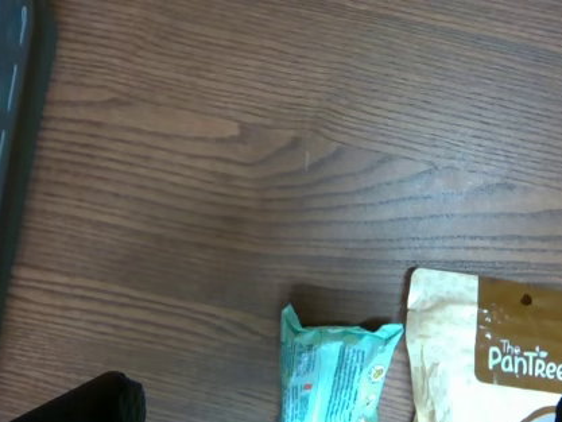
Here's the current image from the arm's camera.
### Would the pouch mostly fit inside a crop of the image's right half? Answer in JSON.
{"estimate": "yes"}

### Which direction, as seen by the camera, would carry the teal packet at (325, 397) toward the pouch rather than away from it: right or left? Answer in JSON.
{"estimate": "right"}

